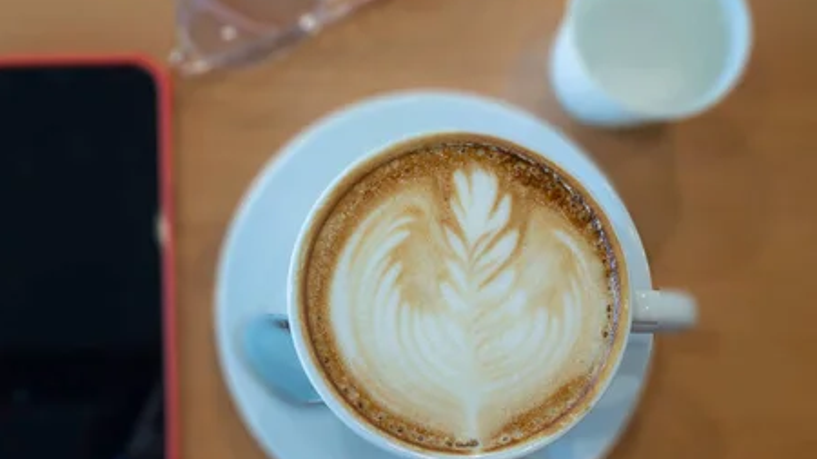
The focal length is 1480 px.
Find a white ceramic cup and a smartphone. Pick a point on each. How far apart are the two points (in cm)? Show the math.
White ceramic cup: pixel (636, 318), depth ≈ 43.9 cm
Smartphone: pixel (55, 292), depth ≈ 51.2 cm
Gap across the image ≈ 18.3 cm
Depth gap = 51.2 - 43.9 = 7.3 cm
Distance = √(gap across the image² + depth gap²) = √(18.3² + 7.3²) = 19.7 cm
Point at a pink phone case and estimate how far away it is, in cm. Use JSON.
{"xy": [166, 280], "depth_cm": 51.3}
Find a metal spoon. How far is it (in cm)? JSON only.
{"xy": [300, 390], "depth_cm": 48.7}
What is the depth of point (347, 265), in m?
0.441
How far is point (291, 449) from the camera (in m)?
0.494
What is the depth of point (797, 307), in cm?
51.8
